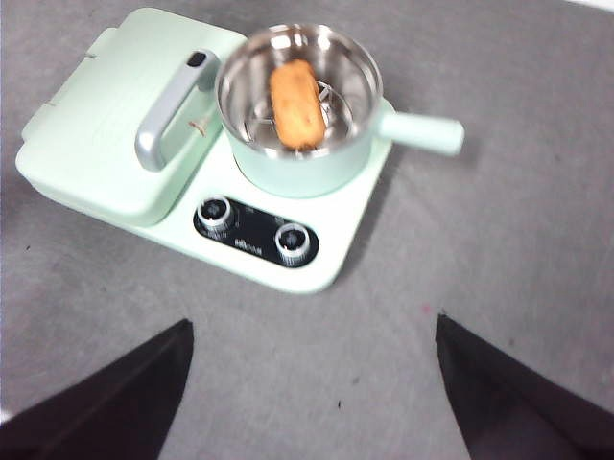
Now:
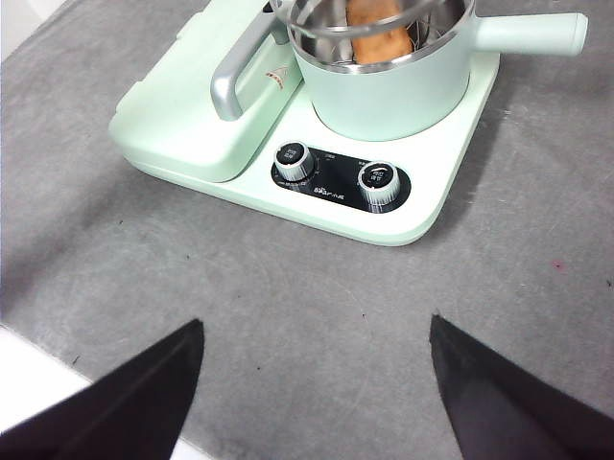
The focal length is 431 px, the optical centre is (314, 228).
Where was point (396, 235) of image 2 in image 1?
[306, 291]
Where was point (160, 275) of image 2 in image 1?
[77, 307]
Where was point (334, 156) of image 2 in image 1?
[253, 210]
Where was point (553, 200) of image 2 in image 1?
[425, 253]
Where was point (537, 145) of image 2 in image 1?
[418, 202]
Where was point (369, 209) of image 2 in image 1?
[284, 264]
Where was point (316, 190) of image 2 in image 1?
[236, 242]
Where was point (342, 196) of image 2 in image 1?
[259, 250]
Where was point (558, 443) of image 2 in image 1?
on the gripper
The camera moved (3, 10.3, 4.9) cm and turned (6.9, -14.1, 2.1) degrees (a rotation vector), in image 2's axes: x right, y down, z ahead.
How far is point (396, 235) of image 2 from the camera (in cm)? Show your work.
In image 1: (306, 291)
Lens distortion: small
With the camera's turn undone = (306, 291) rotated by (-6.9, 14.1, -2.1) degrees = (419, 346)
Parallax in y = 346 − 235 = 111 px
Pixels from centre = 346 − 228 = 118 px
Depth = (focal length × move down − pixels from centre × move ahead) / parallax = (431 × 10.3 − 118 × 4.9) / 111 = (4439.3 − 578.2) / 111 = 3861.1 / 111 = 34.8 cm
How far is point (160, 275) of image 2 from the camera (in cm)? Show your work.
In image 1: (77, 307)
Lens distortion: small
With the camera's turn undone = (77, 307) rotated by (-6.9, 14.1, -2.1) degrees = (200, 358)
Parallax in y = 358 − 275 = 83 px
Pixels from centre = 358 − 228 = 130 px
Depth = (focal length × move down − pixels from centre × move ahead) / parallax = (431 × 10.3 − 130 × 4.9) / 83 = (4439.3 − 637) / 83 = 3802.3 / 83 = 45.8 cm
